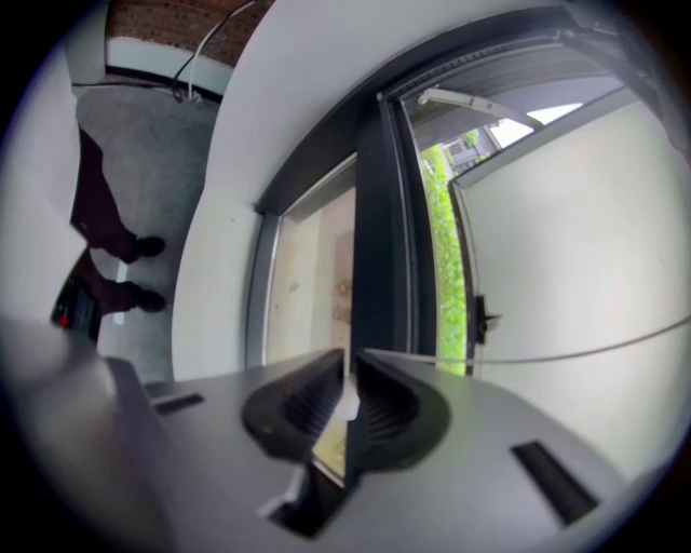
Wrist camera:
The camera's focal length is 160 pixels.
**What distance is pixel 371,287 from the camera at? Use centimeters.**
About 18.1 cm

**which is nearer, pixel 392,212 or pixel 313,163**
Pixel 392,212

**From this vantage point, how far off is pixel 374,150? Use centimeters.**
About 21.6 cm

**Quick one: how much further out is pixel 303,210 than pixel 477,221? Use centimeters.**
About 29.8 cm

**dist pixel 313,163 to pixel 303,210? Use centimeters.**
About 25.1 cm

**how far away is pixel 428,344 from the camera in this shot
Use centimeters.**
About 13.4 cm

**What distance separates pixel 371,287 from pixel 477,221? Use centimeters.**
About 40.6 cm

